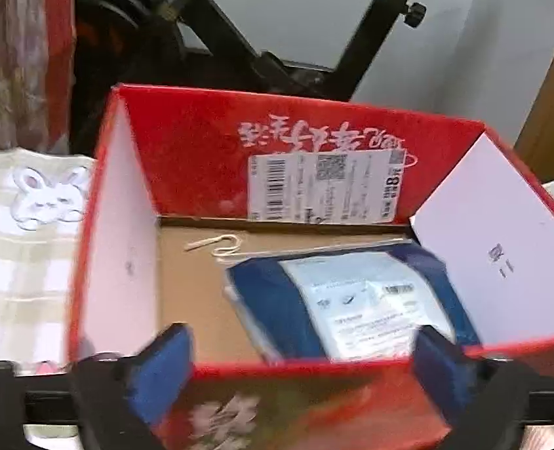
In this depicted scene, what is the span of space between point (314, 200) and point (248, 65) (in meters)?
0.708

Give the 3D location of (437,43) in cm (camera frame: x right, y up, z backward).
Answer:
(42.6, 48.5, -119.8)

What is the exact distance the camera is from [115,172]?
0.273m

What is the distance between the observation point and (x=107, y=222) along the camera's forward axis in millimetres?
242

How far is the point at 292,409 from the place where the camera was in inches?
7.60

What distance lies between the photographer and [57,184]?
426 mm

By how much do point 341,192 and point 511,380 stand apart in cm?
32.3

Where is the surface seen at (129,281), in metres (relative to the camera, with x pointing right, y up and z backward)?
(-0.083, -0.032, -0.266)

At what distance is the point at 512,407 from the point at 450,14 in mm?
1282

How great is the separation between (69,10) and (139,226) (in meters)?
0.734

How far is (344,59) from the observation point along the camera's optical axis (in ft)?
3.192

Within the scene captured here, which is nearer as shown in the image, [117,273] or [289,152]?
[117,273]

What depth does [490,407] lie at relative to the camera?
0.255 feet

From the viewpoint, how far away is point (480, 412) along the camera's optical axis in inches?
3.01

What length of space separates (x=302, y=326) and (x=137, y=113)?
185mm

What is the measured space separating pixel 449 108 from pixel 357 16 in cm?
34.2

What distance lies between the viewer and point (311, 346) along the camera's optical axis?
0.297 metres

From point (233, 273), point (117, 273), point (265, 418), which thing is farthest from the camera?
point (233, 273)

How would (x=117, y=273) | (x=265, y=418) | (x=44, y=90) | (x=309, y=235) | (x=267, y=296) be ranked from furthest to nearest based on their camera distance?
(x=44, y=90) → (x=309, y=235) → (x=267, y=296) → (x=117, y=273) → (x=265, y=418)

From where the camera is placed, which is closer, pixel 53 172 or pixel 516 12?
pixel 53 172

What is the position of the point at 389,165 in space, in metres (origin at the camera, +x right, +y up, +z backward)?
(0.093, 0.049, -0.398)

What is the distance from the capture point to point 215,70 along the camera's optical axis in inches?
41.22

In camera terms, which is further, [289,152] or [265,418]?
[289,152]
